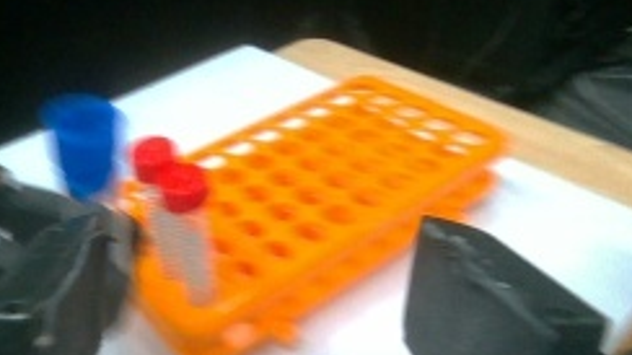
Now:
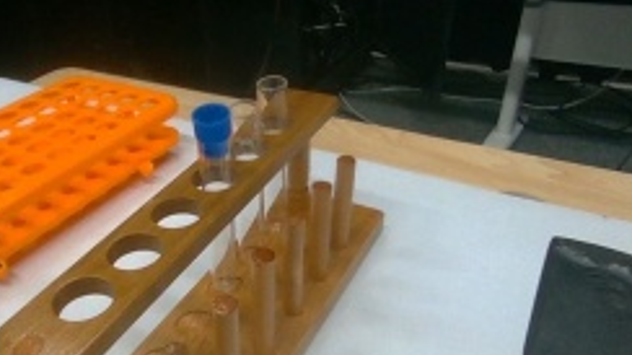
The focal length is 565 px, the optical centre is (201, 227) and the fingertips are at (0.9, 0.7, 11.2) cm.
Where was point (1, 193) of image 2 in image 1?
[309, 243]
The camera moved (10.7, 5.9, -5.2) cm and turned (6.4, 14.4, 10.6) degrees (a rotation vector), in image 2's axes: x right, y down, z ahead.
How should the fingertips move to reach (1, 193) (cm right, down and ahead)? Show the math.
In image 1: (309, 243)
Lens distortion: small
Corrected for the turn = (309, 243) rotated by (-6.4, -14.4, -10.6) degrees = (174, 299)
Parallax in x = 174 - 1 = 173 px
Pixels from centre = 174 - 201 = -27 px
Depth = (focal length · move right - pixels from centre · move ahead) / parallax = (565 · 10.7 - (-27) · (-5.2)) / 173 = (6045.5 - 140.4) / 173 = 5905.1 / 173 = 34.1 cm
Right of the camera = (x - centre x) · depth / focal length = (1 - 201) · 34.1 / 565 = -12.1 cm
Down from the camera = (y - centre y) · depth / focal length = (193 - 227) · 34.1 / 565 = -2.1 cm
Offset = (right, down, depth) - fingertips = (-12.1, -2.1, 34.1) - (0.9, 0.7, 11.2) = (-13.0, -2.8, 22.9) cm
Would closing now pinch that exact spot? no
